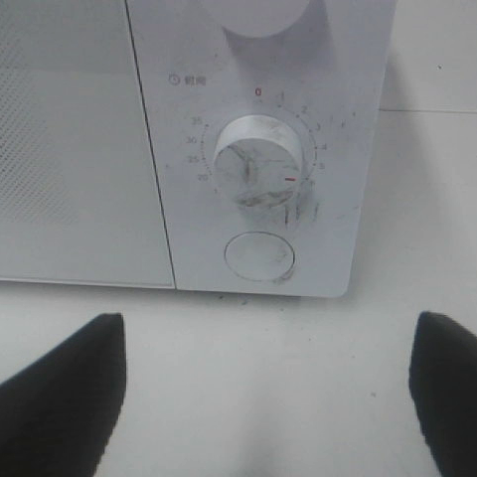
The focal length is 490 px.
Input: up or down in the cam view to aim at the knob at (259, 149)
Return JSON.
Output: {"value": "up"}
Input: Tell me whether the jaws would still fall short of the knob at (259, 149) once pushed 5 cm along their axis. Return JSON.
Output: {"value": true}
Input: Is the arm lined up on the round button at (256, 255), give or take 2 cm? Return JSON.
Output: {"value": false}
